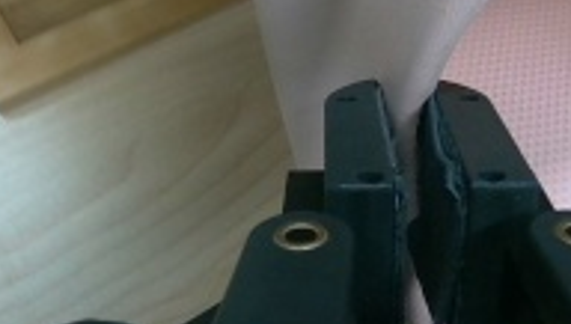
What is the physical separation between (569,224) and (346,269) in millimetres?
29

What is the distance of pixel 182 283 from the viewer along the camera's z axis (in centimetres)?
26.2

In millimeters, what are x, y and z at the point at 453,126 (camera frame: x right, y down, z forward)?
(26, -5, 97)

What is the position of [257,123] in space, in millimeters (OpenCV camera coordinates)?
(-11, -17, 287)

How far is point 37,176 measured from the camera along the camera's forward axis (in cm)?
27.2

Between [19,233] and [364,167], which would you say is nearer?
[364,167]

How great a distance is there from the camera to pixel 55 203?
26.9 centimetres

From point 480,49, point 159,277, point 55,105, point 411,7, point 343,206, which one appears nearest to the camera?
point 343,206

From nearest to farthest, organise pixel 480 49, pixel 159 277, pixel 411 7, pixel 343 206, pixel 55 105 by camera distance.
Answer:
pixel 343 206 → pixel 411 7 → pixel 480 49 → pixel 159 277 → pixel 55 105

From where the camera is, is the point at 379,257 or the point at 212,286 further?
the point at 212,286

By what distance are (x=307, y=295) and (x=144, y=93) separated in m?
0.233

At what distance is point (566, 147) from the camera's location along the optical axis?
0.638 ft

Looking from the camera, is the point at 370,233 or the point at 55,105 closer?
the point at 370,233

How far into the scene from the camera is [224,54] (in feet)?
0.974

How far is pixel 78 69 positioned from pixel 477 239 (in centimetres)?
23.3

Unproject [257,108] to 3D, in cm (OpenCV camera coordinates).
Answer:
(-1.2, -2.4, 28.9)

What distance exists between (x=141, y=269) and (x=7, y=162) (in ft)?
0.230

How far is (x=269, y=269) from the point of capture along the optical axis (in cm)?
7.2

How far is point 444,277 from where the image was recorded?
89 millimetres

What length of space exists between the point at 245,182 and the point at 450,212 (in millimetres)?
195

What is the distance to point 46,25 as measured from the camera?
0.289m

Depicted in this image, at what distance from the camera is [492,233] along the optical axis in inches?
3.27

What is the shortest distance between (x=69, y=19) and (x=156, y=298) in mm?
127
